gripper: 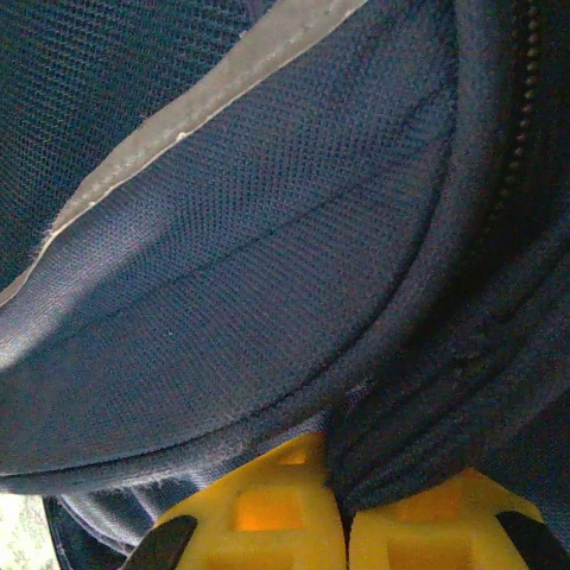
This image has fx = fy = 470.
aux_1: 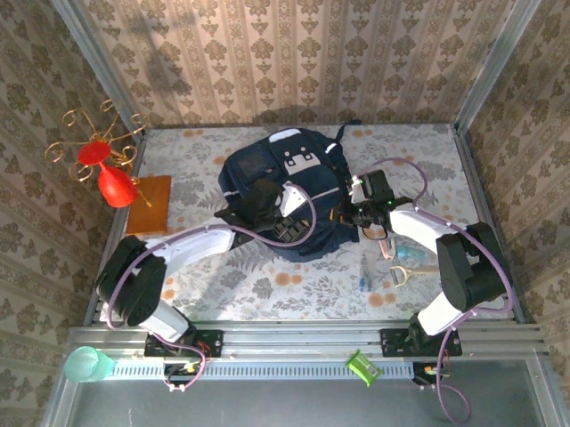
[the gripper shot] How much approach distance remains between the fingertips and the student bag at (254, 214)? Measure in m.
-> 0.006 metres
